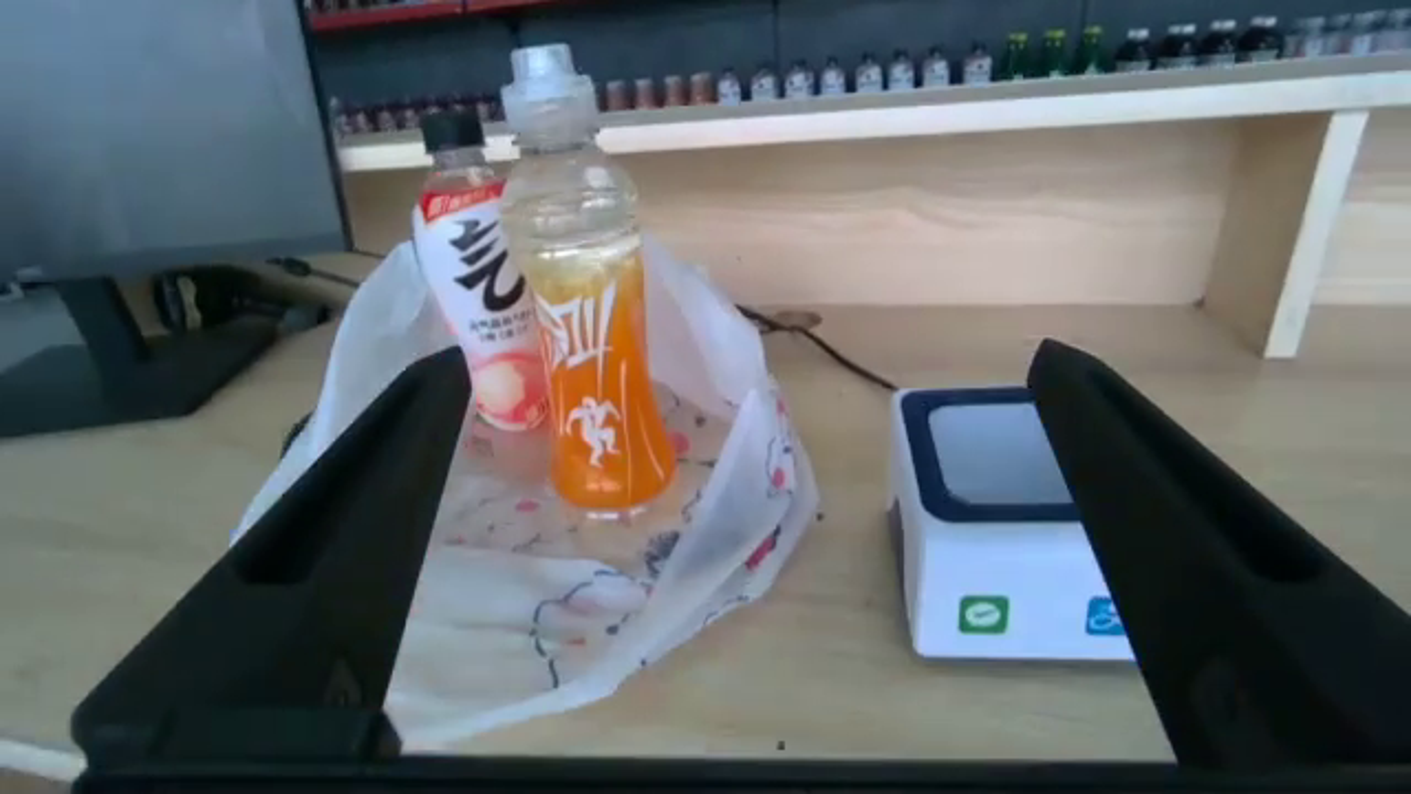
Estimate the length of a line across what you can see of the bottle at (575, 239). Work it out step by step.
True size ~ 23.0 cm
Edges: (547, 47), (616, 514)
Apparent size = sqrt((616 - 547)**2 + (514 - 47)**2) = 472 px
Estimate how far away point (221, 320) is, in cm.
78.7
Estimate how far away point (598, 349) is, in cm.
35.3
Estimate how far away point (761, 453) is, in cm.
39.4
